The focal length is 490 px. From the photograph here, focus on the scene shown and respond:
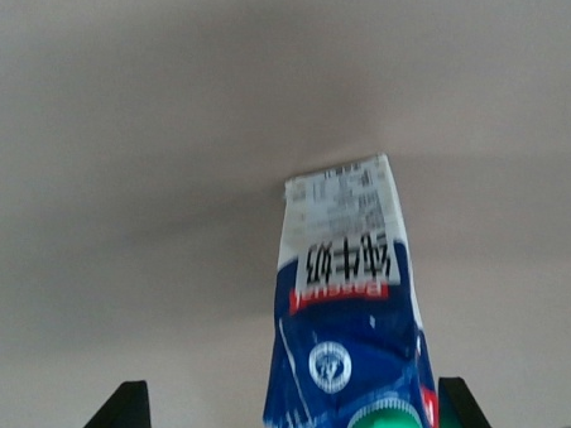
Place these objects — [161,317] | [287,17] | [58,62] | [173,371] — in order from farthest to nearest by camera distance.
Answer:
[173,371] → [161,317] → [58,62] → [287,17]

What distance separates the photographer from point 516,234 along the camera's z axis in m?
0.364

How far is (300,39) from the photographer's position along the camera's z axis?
30.7cm

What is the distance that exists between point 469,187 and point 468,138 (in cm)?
3.9

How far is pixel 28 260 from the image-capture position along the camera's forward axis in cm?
40.9

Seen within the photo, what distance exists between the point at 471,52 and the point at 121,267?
1.009 feet

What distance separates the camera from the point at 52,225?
39.1 cm

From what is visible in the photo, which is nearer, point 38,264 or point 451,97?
point 451,97

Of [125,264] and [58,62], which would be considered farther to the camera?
[125,264]

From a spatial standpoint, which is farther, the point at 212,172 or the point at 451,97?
the point at 212,172

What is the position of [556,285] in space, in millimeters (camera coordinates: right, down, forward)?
(223, 59, 385)

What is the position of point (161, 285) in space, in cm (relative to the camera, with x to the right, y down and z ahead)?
(-10.2, 5.9, 41.3)

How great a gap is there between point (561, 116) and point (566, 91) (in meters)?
0.017

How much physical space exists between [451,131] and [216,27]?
0.556ft

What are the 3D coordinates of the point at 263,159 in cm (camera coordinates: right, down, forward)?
(-1.5, -3.9, 35.0)

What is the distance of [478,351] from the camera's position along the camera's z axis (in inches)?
16.76

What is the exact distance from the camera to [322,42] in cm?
30.6

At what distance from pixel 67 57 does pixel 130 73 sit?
0.133 feet

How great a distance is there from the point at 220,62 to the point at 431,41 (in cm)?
13.5

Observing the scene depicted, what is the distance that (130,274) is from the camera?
40.9 cm

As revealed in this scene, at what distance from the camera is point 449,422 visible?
0.132 meters

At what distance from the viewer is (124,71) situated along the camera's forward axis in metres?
0.326

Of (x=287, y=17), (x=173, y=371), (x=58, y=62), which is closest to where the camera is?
(x=287, y=17)
